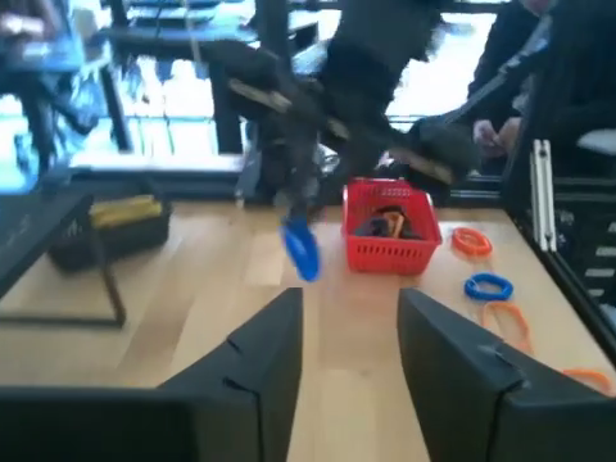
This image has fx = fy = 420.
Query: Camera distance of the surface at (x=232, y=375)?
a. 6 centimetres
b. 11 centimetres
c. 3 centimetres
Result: a.
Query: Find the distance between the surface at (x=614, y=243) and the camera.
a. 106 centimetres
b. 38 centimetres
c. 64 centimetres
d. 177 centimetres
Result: c.
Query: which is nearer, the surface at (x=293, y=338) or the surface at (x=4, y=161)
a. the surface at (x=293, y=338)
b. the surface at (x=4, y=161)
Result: a.
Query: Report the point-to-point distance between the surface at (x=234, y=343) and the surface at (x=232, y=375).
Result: 1 centimetre
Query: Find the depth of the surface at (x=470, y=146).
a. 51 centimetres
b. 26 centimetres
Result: b.
